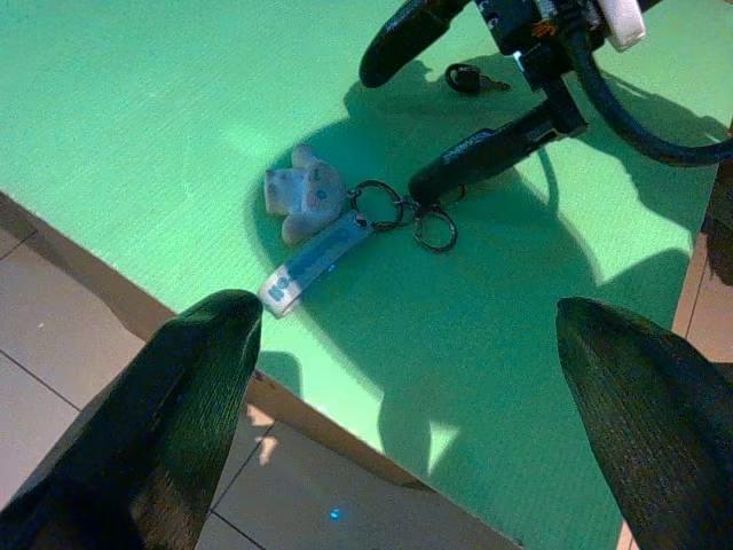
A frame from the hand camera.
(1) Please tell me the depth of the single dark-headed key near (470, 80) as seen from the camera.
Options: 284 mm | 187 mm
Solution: 284 mm
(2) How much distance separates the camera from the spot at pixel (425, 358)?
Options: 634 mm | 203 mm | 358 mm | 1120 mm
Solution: 203 mm
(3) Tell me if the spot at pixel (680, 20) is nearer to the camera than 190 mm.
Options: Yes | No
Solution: No
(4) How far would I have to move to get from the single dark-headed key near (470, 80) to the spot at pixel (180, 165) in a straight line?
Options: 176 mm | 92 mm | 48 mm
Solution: 176 mm
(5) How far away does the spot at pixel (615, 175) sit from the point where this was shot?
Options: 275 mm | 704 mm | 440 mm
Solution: 275 mm
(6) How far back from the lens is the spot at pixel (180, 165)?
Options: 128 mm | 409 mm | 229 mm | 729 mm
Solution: 229 mm
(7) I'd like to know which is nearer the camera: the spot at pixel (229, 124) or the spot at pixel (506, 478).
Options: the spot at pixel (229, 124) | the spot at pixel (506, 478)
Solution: the spot at pixel (506, 478)
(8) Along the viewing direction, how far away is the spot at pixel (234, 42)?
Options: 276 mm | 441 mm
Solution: 276 mm
